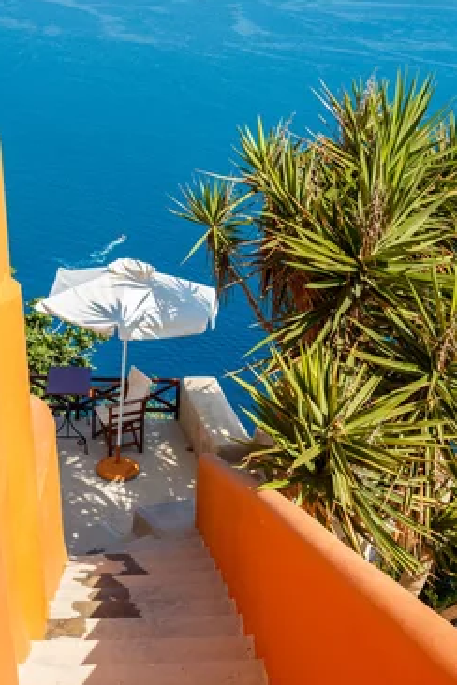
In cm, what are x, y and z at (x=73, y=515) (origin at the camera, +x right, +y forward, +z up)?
(-176, 910, -197)

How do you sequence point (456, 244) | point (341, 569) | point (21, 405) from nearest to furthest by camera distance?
point (341, 569) < point (21, 405) < point (456, 244)

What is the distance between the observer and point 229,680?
410 centimetres

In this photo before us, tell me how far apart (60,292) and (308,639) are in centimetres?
689

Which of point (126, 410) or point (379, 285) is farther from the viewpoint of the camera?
point (126, 410)

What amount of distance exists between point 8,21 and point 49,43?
12.5 m

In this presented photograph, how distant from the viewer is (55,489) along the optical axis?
6.51 m

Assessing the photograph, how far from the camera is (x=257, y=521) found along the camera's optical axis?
15.0 ft

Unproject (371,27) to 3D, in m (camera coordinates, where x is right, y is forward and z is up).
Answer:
(12.94, 74.88, 28.63)

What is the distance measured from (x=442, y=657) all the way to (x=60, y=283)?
8316 millimetres

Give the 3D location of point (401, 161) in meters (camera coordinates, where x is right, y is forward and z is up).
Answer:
(1.18, 5.65, 1.24)

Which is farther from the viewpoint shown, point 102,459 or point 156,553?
point 102,459

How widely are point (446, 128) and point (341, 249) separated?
6.98ft

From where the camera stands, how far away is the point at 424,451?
16.4ft

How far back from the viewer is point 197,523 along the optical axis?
25.3 feet

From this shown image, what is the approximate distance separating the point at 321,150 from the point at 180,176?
1409 inches

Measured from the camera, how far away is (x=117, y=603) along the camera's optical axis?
5600mm

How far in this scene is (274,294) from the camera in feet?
21.8

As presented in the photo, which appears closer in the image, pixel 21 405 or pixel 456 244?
pixel 21 405

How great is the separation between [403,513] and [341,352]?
1139 mm

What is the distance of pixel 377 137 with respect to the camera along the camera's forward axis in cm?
596

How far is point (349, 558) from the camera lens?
2995 millimetres

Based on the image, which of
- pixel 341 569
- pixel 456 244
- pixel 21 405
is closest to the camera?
pixel 341 569
